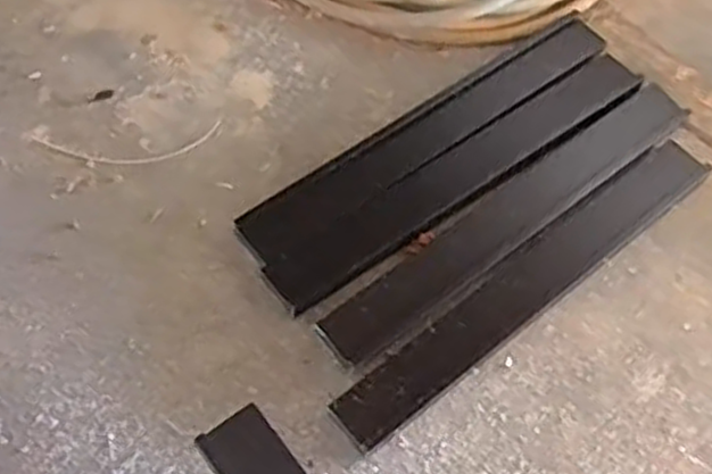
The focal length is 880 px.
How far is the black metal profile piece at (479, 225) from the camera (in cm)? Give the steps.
Opposite edges: (333, 349), (669, 97)
Real span ≈ 34.2 cm
Apparent span = √((669 − 333)² + (349 − 97)²) = 420 px
Depth = focal length × real span / apparent span = 880 × 34.2 / 420 = 71.7 cm
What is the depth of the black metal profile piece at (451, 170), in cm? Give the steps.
Opposite edges: (279, 293), (621, 64)
Real span ≈ 34.7 cm
Apparent span = √((621 − 279)² + (293 − 64)²) = 412 px
Depth = focal length × real span / apparent span = 880 × 34.7 / 412 = 74.1 cm
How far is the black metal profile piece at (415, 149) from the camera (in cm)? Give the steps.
Opposite edges: (247, 245), (585, 25)
Real span ≈ 34.8 cm
Apparent span = √((585 − 247)² + (245 − 25)²) = 403 px
Depth = focal length × real span / apparent span = 880 × 34.8 / 403 = 76.0 cm
